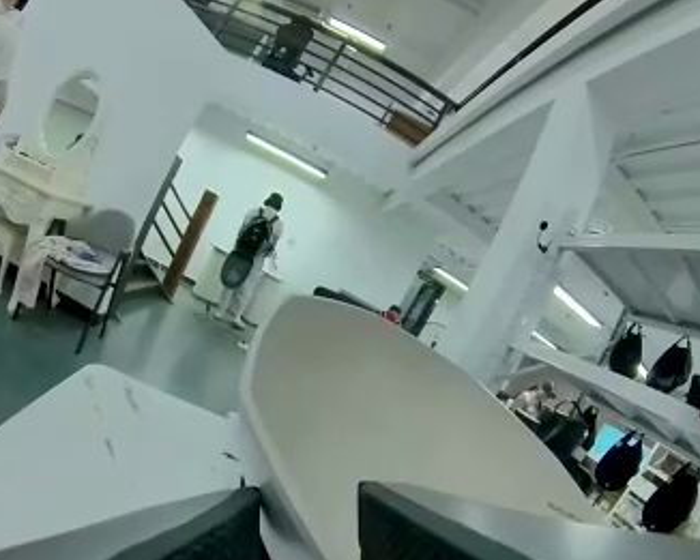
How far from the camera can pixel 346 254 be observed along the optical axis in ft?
15.206

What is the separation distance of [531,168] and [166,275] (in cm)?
326.6

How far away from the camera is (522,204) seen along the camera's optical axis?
54.40 inches

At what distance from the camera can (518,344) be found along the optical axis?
1.151 metres

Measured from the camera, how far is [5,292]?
55.55 inches

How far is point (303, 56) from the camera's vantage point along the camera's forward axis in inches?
147.15

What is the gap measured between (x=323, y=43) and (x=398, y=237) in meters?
2.752

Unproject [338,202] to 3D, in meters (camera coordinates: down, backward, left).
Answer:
(-1.084, -4.569, 0.153)

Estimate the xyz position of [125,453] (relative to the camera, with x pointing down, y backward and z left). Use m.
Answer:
(0.170, -0.247, 0.223)

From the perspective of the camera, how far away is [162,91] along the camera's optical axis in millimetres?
1844

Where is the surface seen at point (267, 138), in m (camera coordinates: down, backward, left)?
(-1.934, -4.198, 1.059)

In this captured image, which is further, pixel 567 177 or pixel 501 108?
pixel 501 108

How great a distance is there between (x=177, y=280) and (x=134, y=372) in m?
1.747

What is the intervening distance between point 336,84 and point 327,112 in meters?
0.517

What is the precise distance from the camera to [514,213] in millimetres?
1408

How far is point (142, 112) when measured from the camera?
5.941ft

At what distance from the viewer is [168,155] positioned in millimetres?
1912

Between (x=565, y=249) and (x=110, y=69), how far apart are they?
2.773 metres

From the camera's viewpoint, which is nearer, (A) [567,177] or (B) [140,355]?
(A) [567,177]

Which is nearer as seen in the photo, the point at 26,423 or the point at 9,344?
the point at 26,423

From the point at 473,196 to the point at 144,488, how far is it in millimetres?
3917

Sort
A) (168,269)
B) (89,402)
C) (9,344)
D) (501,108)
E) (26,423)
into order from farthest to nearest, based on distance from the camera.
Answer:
(168,269) > (501,108) > (9,344) > (89,402) > (26,423)

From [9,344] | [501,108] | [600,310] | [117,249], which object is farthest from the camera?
[600,310]
